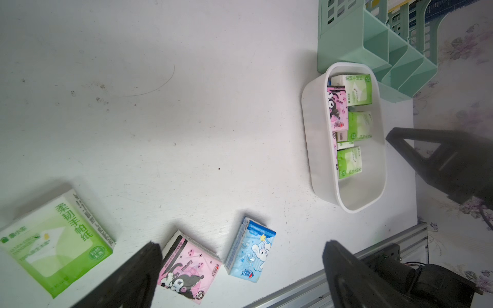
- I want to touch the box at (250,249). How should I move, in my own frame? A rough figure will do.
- right: 1 centimetre, down: 14 centimetres and forward: 10 centimetres
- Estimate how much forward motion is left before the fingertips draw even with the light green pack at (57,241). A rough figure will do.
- approximately 4 centimetres
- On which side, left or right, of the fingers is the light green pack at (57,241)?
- left
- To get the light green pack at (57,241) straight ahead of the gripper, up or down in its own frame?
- down
